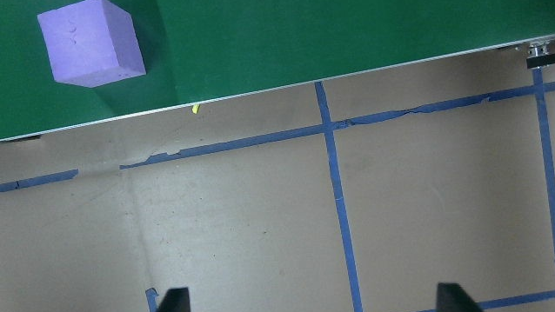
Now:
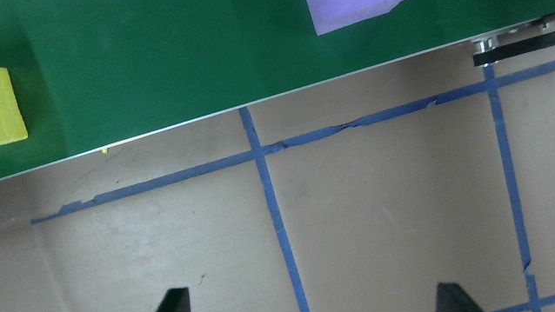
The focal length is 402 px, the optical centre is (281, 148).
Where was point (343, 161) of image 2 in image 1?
[402, 142]
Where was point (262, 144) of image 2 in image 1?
[332, 120]
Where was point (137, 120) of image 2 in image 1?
[241, 80]
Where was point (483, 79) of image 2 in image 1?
[532, 83]
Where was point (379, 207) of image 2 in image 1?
[430, 187]
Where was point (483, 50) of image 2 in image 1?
[536, 55]
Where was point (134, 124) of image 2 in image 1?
[237, 83]
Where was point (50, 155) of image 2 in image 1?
[162, 102]
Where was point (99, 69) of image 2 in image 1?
[215, 34]
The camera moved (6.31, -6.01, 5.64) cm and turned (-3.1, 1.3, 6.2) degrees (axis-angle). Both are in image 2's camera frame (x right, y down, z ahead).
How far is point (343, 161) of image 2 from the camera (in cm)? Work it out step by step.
Match in image 1: (402, 142)
Lens distortion: small
With the camera's turn undone = (402, 142) rotated by (3.1, -1.3, -6.2) degrees = (390, 108)
Shift in y = 108 - 161 = -53 px
Pixels from centre = 108 - 148 = -40 px
Depth = (focal length * move down - pixels from centre * move ahead) / shift = (402 * (-6.01) - (-40) * 5.64) / (-53) = (-2416.02 - (-225.6)) / (-53) = -2190.42 / (-53) = 41.3 cm
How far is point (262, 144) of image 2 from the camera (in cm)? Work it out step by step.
Match in image 1: (332, 120)
Lens distortion: small
With the camera's turn undone = (332, 120) rotated by (3.1, -1.3, -6.2) degrees = (319, 93)
Shift in x = 319 - 262 = 57 px
Pixels from centre = 319 - 281 = 38 px
Depth = (focal length * move right - pixels from centre * move ahead) / shift = (402 * 6.31 - 38 * 5.64) / 57 = (2536.62 - 214.32) / 57 = 2322.3 / 57 = 40.7 cm
